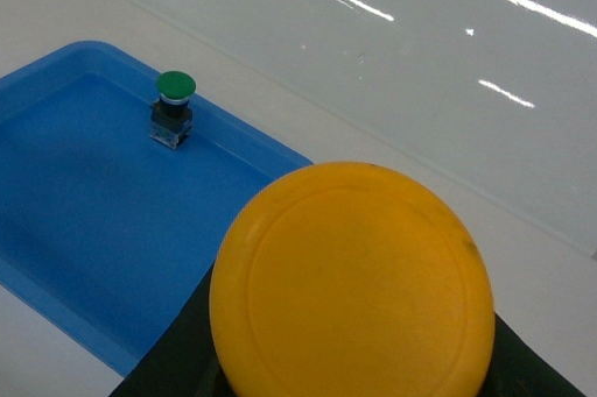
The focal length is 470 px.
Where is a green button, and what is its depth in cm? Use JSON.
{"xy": [175, 101], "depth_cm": 44.0}
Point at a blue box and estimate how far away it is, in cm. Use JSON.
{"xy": [27, 191], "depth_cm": 40.5}
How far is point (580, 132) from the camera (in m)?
0.528
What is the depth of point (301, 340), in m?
0.062
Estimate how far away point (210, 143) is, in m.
0.498
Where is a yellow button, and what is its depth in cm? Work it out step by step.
Location: (353, 289)
Edges: (211, 280), (489, 280)
Span in pixels = 489 − 211 = 278 px
Real span ≈ 3.9 cm
Distance = focal length × real span / span in pixels = 470 × 3.9 / 278 = 6.6 cm
